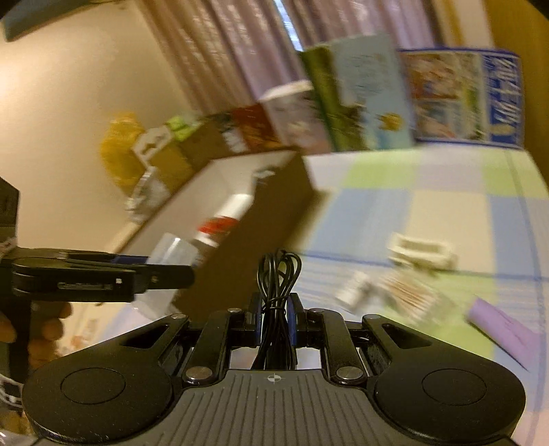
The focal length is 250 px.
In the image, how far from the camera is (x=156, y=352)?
0.063 meters

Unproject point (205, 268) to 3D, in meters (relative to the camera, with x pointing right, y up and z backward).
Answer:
(-0.082, -0.036, -0.296)

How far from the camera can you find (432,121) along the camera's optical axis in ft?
1.500

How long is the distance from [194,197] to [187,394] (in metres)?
0.546

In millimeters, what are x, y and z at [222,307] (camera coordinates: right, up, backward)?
(-68, -93, -327)

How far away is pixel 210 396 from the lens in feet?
0.159

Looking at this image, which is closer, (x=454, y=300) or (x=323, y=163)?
(x=454, y=300)

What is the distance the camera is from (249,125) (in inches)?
25.98

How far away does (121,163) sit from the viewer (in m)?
1.383

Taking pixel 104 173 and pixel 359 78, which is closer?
pixel 359 78

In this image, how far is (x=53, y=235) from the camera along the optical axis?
1.201m

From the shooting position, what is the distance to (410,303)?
26.3cm

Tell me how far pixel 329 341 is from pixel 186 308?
24.2 centimetres

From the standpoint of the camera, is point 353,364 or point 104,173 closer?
point 353,364

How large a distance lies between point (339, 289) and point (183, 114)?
145.6 cm

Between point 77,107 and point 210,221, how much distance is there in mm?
1563

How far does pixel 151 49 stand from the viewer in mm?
1457
